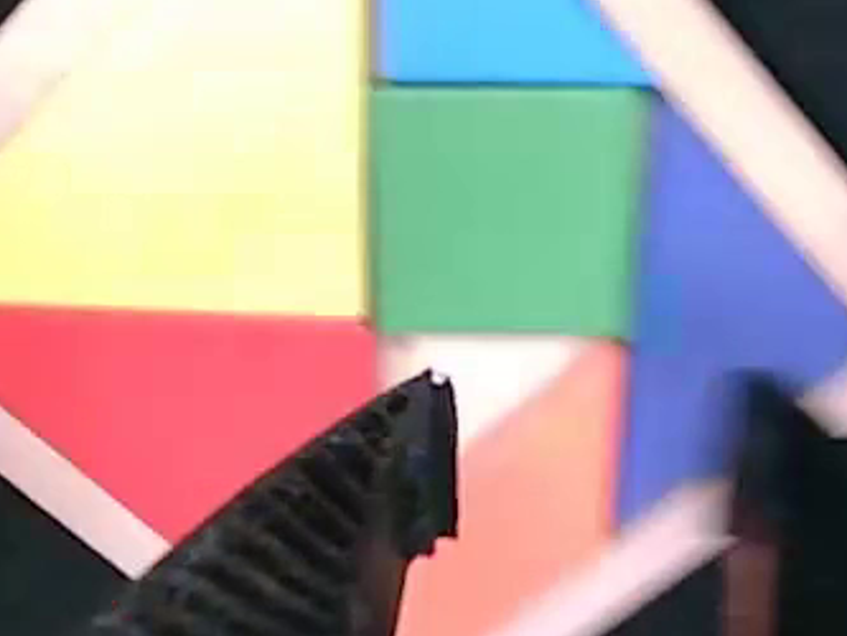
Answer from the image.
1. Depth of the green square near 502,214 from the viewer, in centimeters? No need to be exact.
Approximately 15 cm.
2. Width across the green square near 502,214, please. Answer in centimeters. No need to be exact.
Approximately 3 cm.
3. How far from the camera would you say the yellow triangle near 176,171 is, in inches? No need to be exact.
Approximately 6 in.
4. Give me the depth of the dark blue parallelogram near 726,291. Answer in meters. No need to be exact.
Approximately 0.16 m.
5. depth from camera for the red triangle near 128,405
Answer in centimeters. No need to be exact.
Approximately 17 cm.
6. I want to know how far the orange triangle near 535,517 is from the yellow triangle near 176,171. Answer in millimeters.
Approximately 72 mm.
